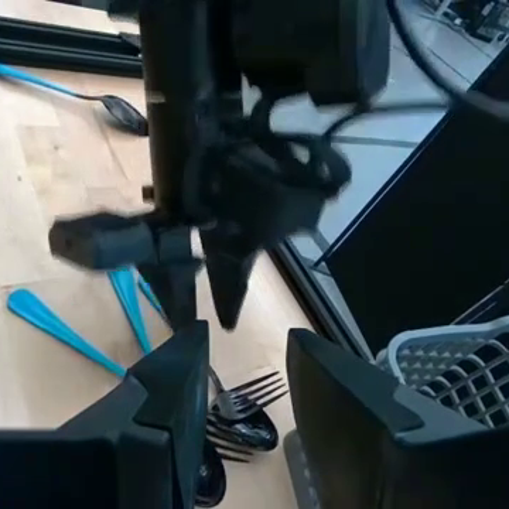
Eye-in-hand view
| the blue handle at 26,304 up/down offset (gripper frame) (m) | 0.092 down |
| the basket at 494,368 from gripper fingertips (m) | 0.232 |
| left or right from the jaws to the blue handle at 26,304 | left |
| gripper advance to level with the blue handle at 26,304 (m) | 0.199 |
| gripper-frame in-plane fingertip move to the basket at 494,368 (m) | 0.158 right and 0.101 down |
